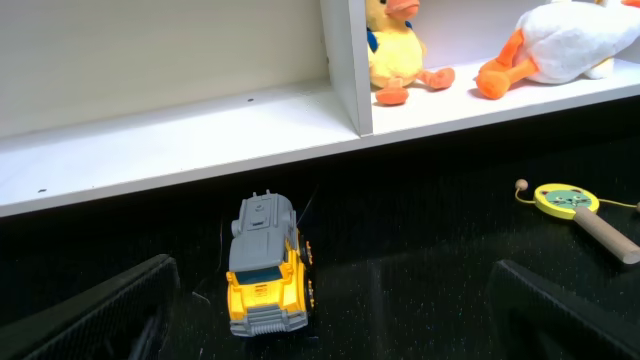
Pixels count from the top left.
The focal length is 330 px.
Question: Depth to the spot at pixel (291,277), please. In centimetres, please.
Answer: 23.1 centimetres

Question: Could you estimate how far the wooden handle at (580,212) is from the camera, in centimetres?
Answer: 29.2 centimetres

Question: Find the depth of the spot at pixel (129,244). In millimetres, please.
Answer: 366 millimetres

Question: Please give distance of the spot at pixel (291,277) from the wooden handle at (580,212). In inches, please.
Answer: 10.6 inches

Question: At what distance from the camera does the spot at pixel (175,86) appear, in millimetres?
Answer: 441 millimetres

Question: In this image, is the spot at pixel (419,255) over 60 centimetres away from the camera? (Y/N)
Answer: N

